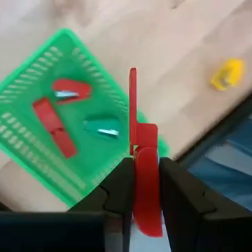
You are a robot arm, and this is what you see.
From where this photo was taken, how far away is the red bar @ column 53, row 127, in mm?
248 millimetres.
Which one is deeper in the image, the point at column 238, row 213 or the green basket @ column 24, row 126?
The green basket @ column 24, row 126.
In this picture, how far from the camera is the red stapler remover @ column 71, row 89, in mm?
239 millimetres.
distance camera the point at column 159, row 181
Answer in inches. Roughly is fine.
4 inches.
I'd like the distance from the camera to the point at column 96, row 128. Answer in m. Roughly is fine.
0.26 metres.
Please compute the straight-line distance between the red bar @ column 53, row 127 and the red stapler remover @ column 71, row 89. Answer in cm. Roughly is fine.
5 centimetres.
